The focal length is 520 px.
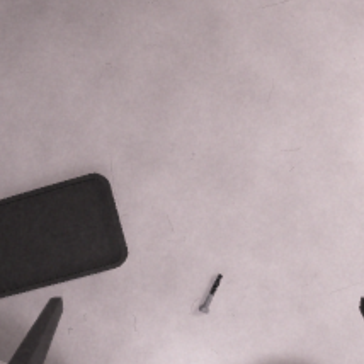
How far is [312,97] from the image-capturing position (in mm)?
428

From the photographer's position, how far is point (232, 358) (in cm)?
41.1

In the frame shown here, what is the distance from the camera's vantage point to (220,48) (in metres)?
0.43

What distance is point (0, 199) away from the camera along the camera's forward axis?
0.41 m

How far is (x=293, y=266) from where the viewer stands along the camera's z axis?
1.371ft

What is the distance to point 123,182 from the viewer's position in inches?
16.51

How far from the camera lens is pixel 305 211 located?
421 mm

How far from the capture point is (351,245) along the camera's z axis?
42.0 centimetres

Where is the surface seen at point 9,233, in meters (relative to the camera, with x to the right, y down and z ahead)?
(-0.143, 0.041, 0.411)

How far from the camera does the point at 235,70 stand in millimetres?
428
